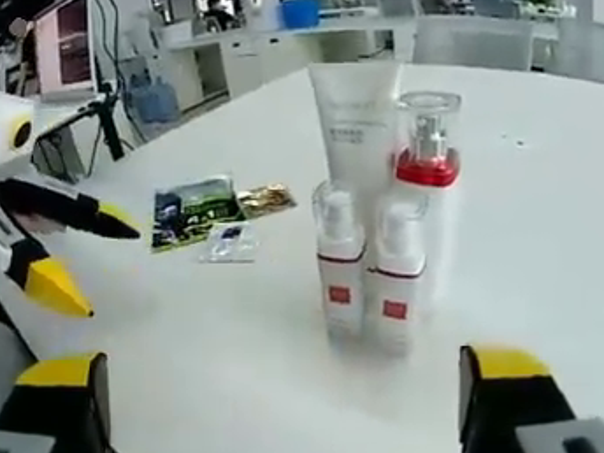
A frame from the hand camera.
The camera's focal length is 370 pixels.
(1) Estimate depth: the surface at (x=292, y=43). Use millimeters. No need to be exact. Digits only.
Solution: 2536
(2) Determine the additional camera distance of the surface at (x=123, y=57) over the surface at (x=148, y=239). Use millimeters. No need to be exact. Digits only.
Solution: 3120
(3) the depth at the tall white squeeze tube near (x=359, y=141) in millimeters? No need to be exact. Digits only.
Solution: 231
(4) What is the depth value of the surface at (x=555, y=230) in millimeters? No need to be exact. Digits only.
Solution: 324
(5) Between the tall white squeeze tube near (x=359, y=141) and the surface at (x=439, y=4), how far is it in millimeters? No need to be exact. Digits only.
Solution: 4294
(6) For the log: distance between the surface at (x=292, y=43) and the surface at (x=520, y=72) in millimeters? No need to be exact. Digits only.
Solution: 2055
